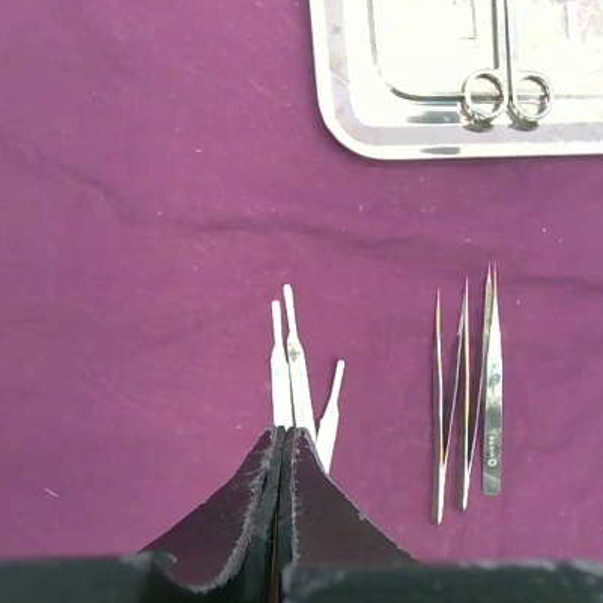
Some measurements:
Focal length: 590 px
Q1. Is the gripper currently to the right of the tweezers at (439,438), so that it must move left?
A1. No.

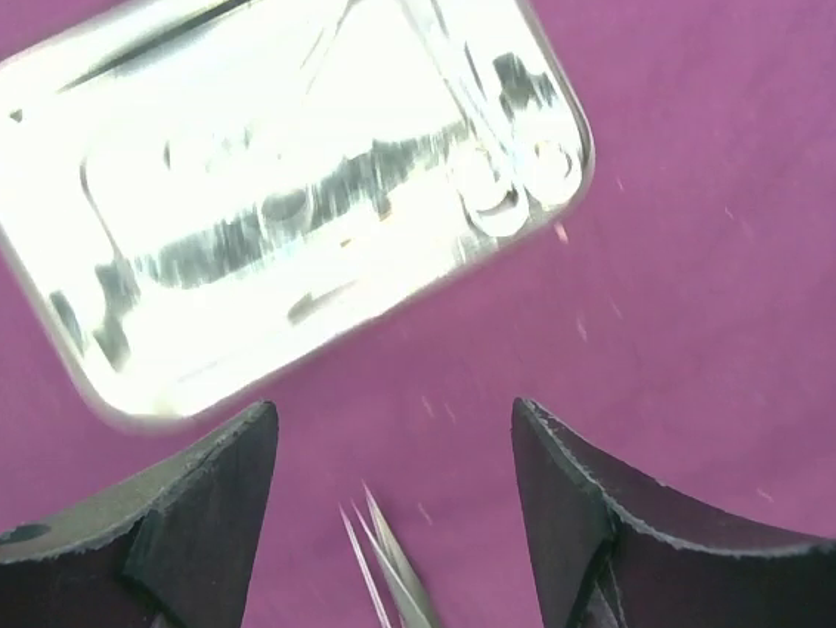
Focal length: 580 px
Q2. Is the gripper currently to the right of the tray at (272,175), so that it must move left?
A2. Yes.

